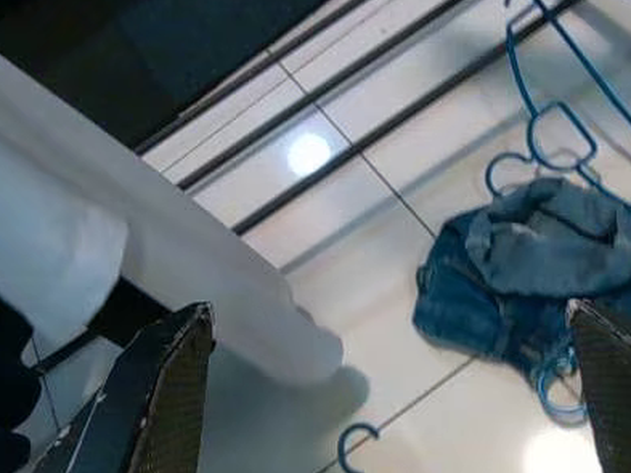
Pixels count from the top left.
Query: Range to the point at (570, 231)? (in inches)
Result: 28.6
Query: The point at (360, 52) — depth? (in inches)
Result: 40.1
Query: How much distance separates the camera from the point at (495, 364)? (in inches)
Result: 27.8
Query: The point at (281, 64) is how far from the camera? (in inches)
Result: 42.4
